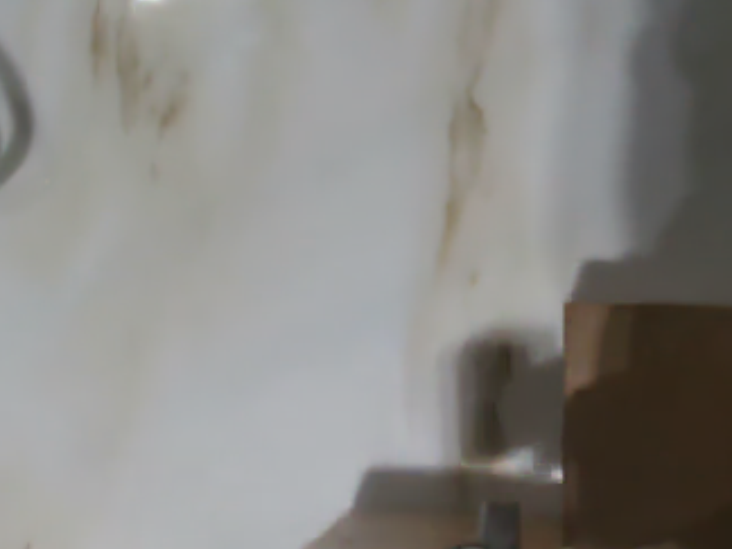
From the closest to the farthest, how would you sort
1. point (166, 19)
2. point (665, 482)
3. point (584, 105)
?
1. point (665, 482)
2. point (584, 105)
3. point (166, 19)

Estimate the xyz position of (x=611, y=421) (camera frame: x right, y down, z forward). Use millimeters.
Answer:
(54, 33, 223)

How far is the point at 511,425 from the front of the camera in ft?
0.934

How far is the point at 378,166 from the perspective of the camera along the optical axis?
29.5 centimetres

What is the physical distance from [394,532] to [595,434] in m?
0.059

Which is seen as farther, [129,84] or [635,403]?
[129,84]

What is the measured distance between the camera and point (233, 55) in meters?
0.304

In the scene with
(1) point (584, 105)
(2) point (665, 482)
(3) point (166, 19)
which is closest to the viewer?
(2) point (665, 482)

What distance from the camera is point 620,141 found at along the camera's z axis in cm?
28.3

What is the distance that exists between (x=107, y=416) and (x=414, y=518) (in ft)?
0.310

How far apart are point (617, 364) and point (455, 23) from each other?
12.0 cm

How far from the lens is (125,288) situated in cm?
30.7

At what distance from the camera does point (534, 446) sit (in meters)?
0.283

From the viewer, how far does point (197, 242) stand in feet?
0.996

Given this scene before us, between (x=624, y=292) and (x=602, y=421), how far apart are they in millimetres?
67

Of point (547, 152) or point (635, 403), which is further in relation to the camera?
point (547, 152)

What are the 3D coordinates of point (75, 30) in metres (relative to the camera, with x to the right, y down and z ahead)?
(-0.083, -0.071, 0.313)

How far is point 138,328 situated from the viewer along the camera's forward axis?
1.002ft

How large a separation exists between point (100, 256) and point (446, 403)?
10.8cm

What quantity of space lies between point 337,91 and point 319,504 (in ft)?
0.387

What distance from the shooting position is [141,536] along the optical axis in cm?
30.2

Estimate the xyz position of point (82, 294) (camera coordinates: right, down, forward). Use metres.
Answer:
(-0.080, 0.006, 0.309)
